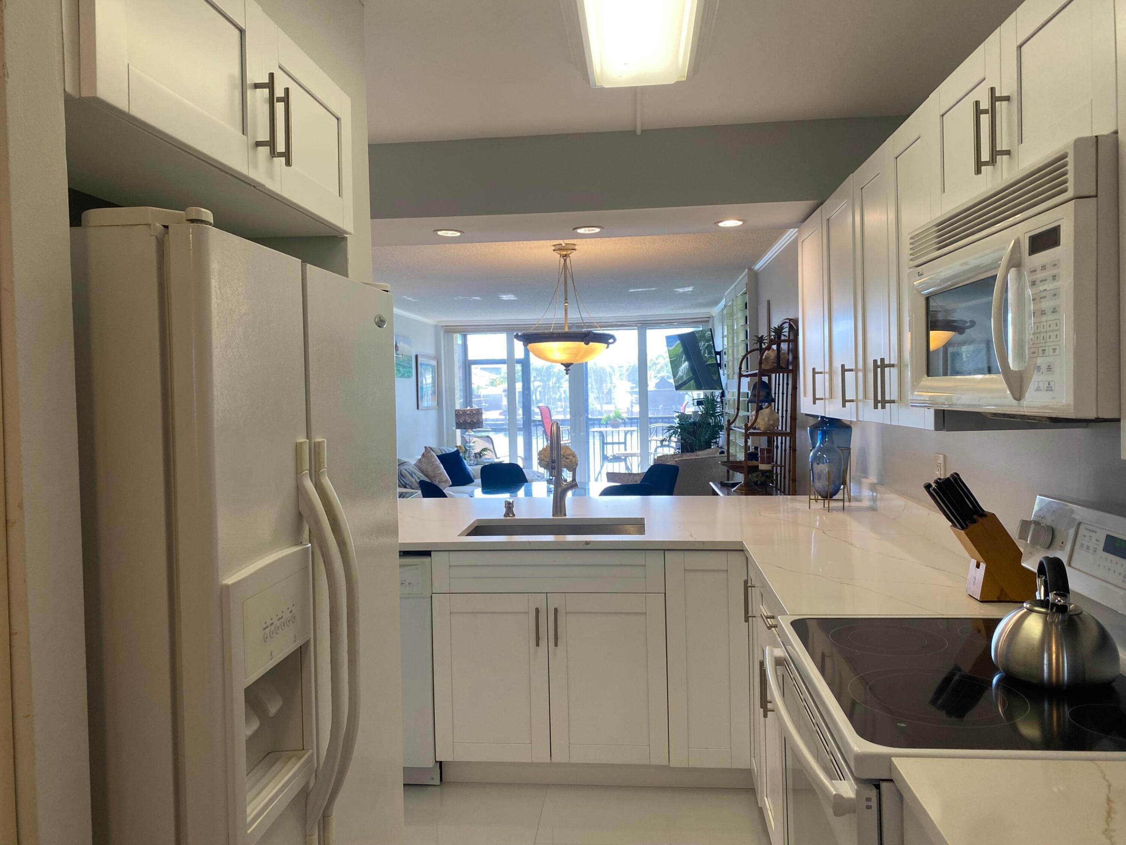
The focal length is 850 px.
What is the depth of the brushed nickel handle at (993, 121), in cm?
151.9
